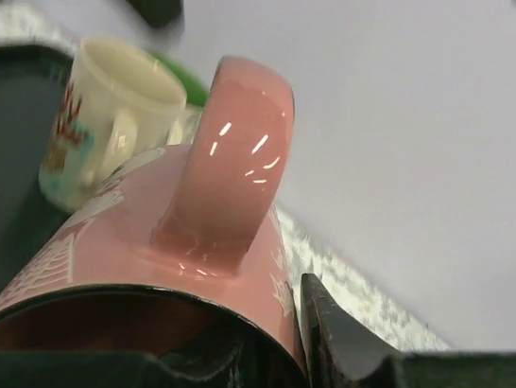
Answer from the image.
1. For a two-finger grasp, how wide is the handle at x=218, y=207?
19mm
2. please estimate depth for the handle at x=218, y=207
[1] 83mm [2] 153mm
1
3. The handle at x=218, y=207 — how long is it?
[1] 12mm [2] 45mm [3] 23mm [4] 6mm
2
